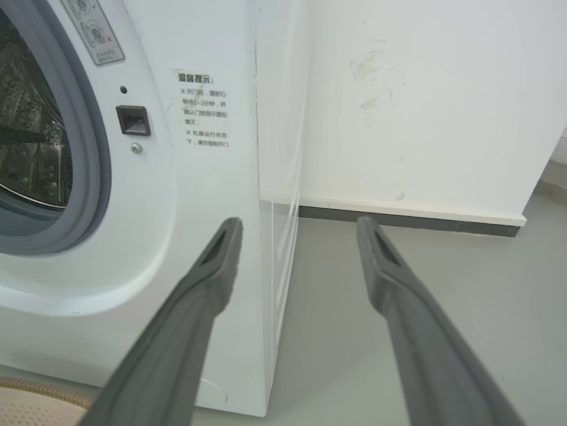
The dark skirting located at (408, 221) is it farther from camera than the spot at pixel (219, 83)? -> Yep.
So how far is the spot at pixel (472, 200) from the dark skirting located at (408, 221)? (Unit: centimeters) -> 18.6 cm.
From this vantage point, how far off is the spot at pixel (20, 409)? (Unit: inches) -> 15.4 in.
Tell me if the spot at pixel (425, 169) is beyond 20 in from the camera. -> Yep.
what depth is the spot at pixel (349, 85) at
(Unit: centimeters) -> 71.5 cm.
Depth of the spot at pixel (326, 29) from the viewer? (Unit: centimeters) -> 65.8 cm.
